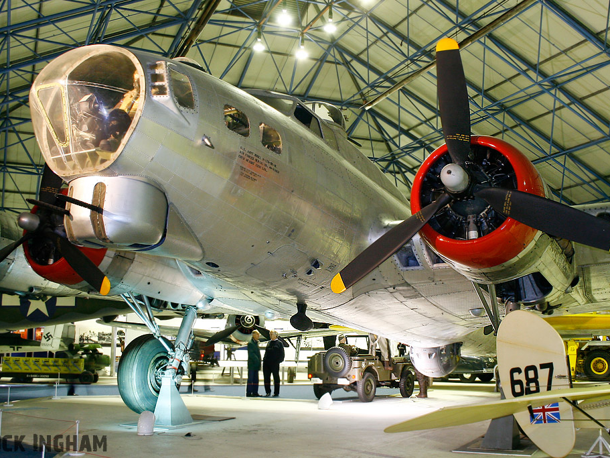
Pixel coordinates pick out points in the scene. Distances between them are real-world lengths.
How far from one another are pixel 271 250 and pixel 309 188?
80cm

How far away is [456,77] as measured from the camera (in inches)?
198

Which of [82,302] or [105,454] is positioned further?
[82,302]

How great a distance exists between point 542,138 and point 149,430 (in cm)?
1911

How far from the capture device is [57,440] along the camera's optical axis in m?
6.82

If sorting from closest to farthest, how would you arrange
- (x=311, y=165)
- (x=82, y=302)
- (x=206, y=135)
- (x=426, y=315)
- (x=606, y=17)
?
1. (x=206, y=135)
2. (x=311, y=165)
3. (x=426, y=315)
4. (x=82, y=302)
5. (x=606, y=17)

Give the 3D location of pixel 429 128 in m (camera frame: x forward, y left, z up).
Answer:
(23.60, -6.04, 4.87)

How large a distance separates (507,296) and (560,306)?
119 centimetres

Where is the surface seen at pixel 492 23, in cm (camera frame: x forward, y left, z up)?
(1513, -584, 639)

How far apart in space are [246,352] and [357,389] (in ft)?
58.5

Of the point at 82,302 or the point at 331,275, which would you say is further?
the point at 82,302

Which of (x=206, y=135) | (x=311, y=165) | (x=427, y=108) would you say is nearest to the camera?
(x=206, y=135)

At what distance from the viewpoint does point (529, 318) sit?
422 centimetres

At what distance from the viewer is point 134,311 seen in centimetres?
852

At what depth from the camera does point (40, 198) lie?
6629mm

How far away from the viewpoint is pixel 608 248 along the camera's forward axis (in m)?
4.35

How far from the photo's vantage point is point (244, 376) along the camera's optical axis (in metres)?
26.0

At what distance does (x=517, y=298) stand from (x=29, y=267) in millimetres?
7638

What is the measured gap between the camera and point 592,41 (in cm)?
1520

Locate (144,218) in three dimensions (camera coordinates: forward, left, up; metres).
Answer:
(4.21, 1.36, 0.09)

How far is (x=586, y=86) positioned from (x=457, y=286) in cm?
1469

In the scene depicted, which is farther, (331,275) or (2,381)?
(2,381)

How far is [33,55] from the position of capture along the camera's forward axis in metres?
17.2
